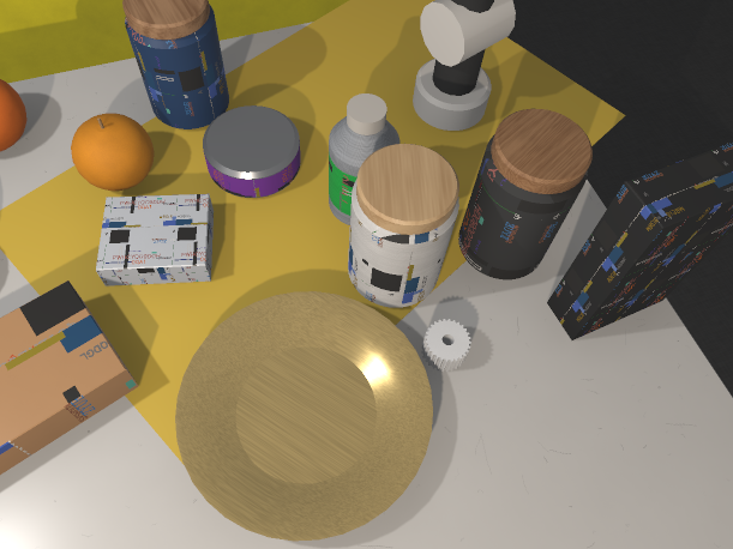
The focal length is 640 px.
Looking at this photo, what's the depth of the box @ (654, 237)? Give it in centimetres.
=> about 39 cm
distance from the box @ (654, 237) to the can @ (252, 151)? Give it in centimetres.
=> about 33 cm
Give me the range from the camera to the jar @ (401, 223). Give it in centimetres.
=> about 42 cm
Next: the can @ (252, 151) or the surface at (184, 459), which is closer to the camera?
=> the surface at (184, 459)
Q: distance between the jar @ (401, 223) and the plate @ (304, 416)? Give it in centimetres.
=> about 16 cm
